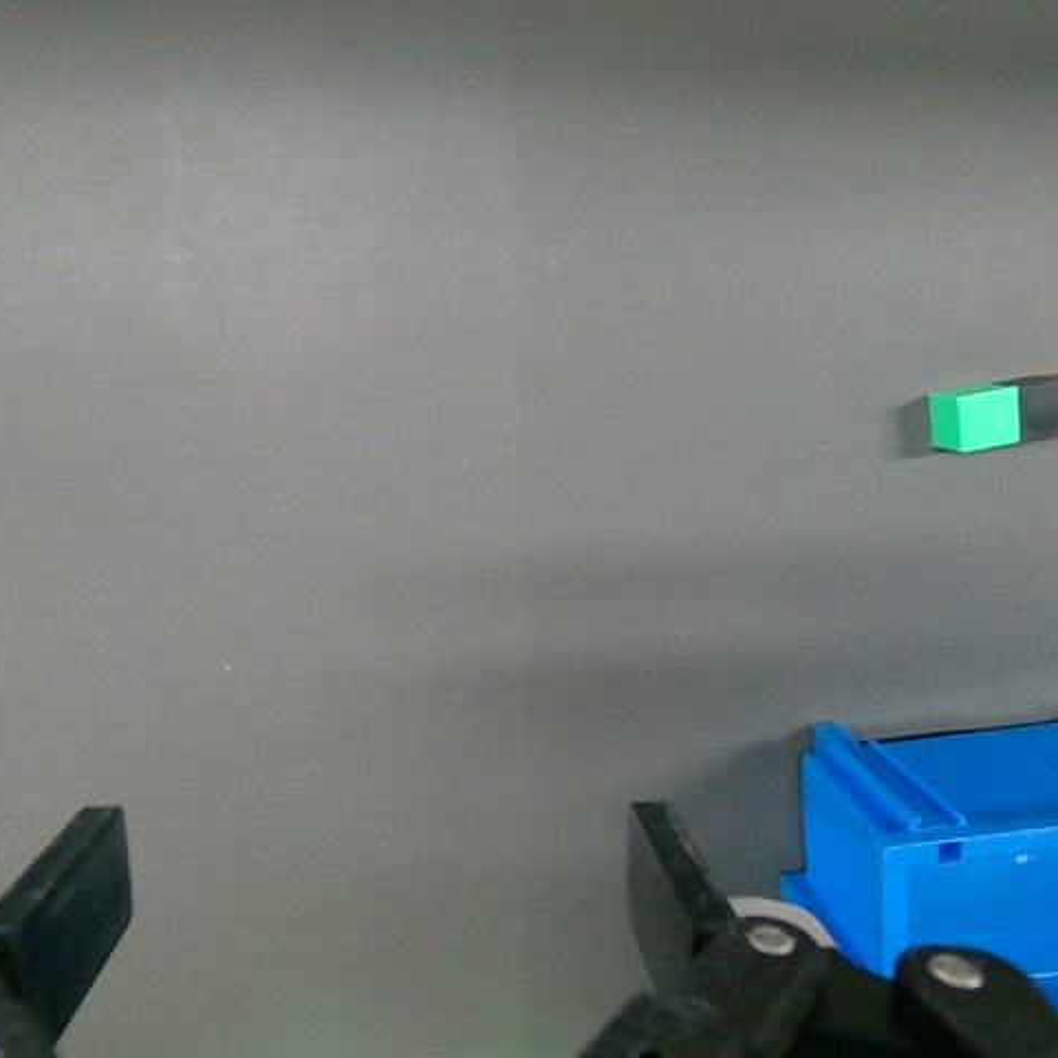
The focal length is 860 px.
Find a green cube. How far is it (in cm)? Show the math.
Pixel: (979, 417)
Edges: (972, 386), (977, 450)
Span in pixels = sqrt((977 - 972)**2 + (450 - 386)**2) = 64 px
Real span ~ 3.9 cm
Distance = focal length * real span / span in pixels = 860 * 3.9 / 64 = 52.4 cm
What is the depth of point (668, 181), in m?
0.519
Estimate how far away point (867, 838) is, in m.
0.478
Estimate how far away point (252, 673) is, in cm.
58.5
